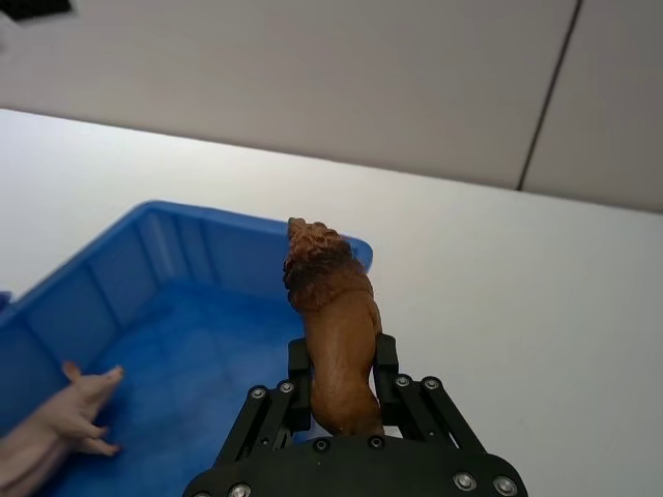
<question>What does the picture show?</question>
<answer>A black gripper holds a brown toy lion near a blue bin with a toy pig in it, on a white surface.</answer>
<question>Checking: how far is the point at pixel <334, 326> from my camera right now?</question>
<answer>156 mm.</answer>
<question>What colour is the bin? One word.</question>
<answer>Blue</answer>
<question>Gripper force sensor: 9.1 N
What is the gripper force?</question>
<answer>9.1 N</answer>
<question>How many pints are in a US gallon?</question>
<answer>8 pints</answer>
